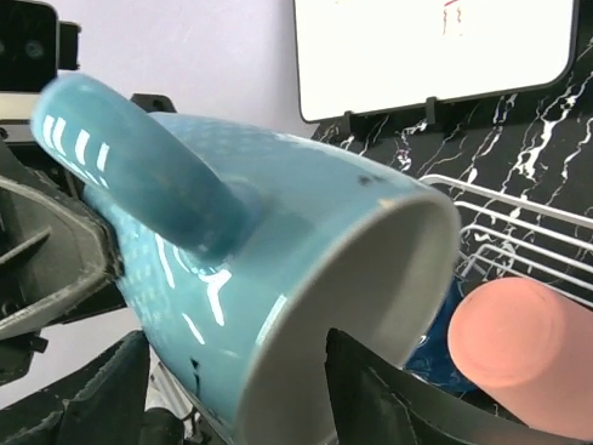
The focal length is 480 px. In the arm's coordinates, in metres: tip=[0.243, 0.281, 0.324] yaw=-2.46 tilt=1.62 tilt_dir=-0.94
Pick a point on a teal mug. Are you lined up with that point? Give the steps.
Teal mug: pixel (263, 239)
Going straight down, the gripper lands at: (236, 339)
Gap right in the image: about 0.047 m
Gap up in the image: about -0.018 m, after correcting for the viewing angle (in raw pixels, the point is above the landing spot)
Image right, in the arm's axes = (cos(yaw), sin(yaw)) = (cos(-2.46), sin(-2.46)) = (-0.777, -0.630)
Image up, in the arm's axes = (-sin(yaw), cos(yaw)) = (0.630, -0.777)
Move = gap right * image right + gap up * image up = 0.047 * (-0.777, -0.630) + (-0.018) * (0.630, -0.777) = (-0.048, -0.016) m
New position = tip + move = (0.243, 0.281) + (-0.048, -0.016) = (0.195, 0.265) m
Length of the move = sqrt((-0.048)^2 + (-0.016)^2) = 0.051 m
Lined up (within 0.02 m)? 0.051 >= 0.02, so no
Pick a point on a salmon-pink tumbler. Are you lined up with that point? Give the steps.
Salmon-pink tumbler: pixel (548, 358)
Going straight down, the gripper lands at: (236, 339)
Gap right in the image: about 0.048 m
Gap up in the image: about 0.037 m, after correcting for the viewing angle (in raw pixels, the point is below the landing spot)
Image right, in the arm's axes = (cos(yaw), sin(yaw)) = (cos(-2.46), sin(-2.46)) = (-0.777, -0.630)
Image up, in the arm's axes = (-sin(yaw), cos(yaw)) = (0.630, -0.777)
Move = gap right * image right + gap up * image up = 0.048 * (-0.777, -0.630) + 0.037 * (0.630, -0.777) = (-0.014, -0.059) m
New position = tip + move = (0.243, 0.281) + (-0.014, -0.059) = (0.229, 0.222) m
Length of the move = sqrt((-0.014)^2 + (-0.059)^2) = 0.061 m
Lined up (within 0.02 m)? 0.061 >= 0.02, so no
